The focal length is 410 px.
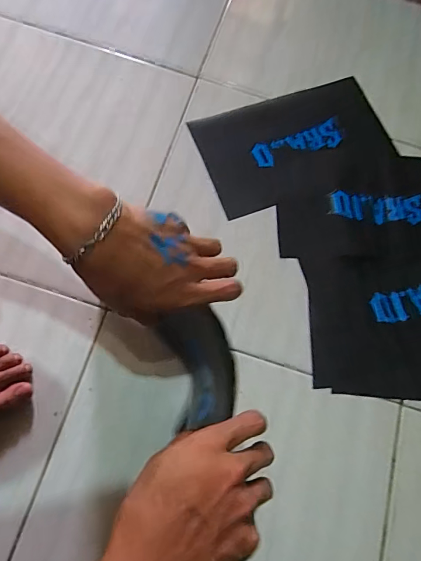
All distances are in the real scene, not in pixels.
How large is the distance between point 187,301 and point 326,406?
0.984 feet

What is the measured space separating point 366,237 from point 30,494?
0.526m

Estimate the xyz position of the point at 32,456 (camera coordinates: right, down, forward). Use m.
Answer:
(-0.204, 0.200, 0.477)

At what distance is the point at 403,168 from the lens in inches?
24.37

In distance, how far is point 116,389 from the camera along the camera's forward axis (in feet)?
1.662

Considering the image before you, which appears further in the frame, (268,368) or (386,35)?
(386,35)

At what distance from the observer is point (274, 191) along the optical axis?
23.45 inches

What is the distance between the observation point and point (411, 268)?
575mm

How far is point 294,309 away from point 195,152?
10.48 inches

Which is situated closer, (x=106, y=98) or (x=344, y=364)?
(x=344, y=364)

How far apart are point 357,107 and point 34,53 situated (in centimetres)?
52.2

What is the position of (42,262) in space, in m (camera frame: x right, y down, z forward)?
(-0.218, -0.024, 0.528)

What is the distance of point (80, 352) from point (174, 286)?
26.5 cm

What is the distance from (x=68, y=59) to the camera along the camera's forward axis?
0.633m

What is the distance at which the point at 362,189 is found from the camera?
59.6 centimetres

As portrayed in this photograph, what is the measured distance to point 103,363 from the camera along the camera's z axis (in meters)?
0.513

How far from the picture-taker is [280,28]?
28.12 inches

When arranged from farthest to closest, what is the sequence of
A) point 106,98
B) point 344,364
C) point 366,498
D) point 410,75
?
point 410,75, point 106,98, point 344,364, point 366,498

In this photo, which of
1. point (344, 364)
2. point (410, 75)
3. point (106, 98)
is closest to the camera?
point (344, 364)

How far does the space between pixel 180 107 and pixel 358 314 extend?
0.395 m

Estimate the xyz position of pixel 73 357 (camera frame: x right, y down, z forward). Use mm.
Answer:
(-171, 94, 513)

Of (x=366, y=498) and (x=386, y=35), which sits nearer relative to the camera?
(x=366, y=498)

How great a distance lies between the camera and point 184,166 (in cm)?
58.5
